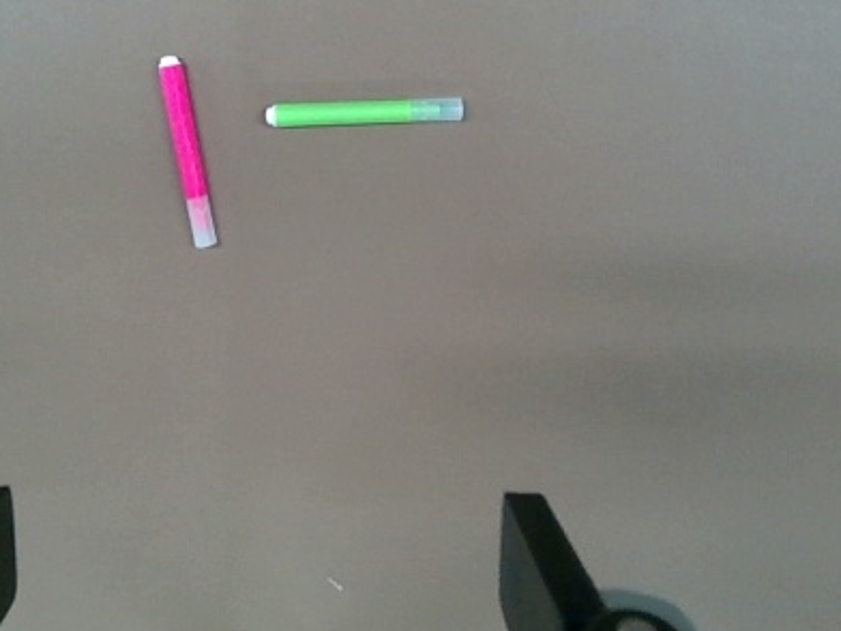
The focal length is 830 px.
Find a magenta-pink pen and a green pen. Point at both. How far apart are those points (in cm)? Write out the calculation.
Magenta-pink pen: at (170, 67), depth ≈ 55.8 cm
Green pen: at (423, 110), depth ≈ 56.5 cm
Difference across the image ≈ 17.3 cm
Depth difference = 56.5 − 55.8 = 0.7 cm
Distance = √(difference across the image² + depth difference²) = √(17.3² + 0.7²) = 17.3 cm
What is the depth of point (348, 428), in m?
0.615
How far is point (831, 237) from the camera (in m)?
0.578
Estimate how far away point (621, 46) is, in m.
0.557
